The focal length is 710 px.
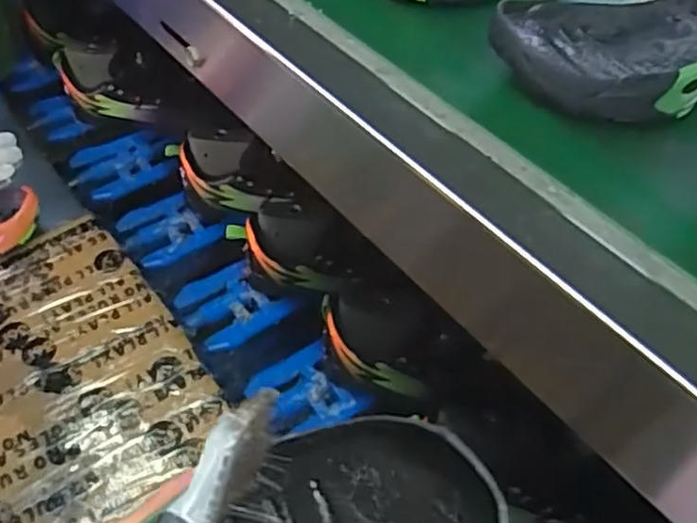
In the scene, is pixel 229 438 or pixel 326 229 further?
pixel 326 229

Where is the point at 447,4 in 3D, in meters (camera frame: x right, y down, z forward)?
(0.064, -0.174, 0.474)

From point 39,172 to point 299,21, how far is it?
56.1cm

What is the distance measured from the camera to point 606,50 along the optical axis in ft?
1.449

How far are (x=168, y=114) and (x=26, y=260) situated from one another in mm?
284

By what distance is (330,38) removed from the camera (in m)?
0.446

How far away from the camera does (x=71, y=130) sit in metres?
0.957

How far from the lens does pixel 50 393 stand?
0.671 metres

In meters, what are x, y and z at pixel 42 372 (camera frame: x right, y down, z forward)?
(-0.306, 0.110, 0.684)

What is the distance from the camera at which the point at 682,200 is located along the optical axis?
1.260 ft

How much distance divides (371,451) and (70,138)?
0.836 metres

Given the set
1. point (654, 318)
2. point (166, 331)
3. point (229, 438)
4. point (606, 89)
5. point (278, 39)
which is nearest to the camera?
point (229, 438)

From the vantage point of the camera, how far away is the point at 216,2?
456mm

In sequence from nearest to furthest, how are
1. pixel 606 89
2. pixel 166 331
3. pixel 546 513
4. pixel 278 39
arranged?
1. pixel 606 89
2. pixel 278 39
3. pixel 546 513
4. pixel 166 331

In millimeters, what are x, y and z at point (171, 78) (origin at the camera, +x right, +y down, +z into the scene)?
(-236, -242, 895)

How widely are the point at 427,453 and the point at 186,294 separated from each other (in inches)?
23.47

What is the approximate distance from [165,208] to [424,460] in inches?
27.21

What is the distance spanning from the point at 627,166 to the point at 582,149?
2.6cm

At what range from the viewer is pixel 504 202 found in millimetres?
359

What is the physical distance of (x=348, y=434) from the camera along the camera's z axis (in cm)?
25.6

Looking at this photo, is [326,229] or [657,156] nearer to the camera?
[657,156]

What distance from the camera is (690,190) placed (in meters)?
0.387

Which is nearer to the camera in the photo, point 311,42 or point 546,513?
point 311,42
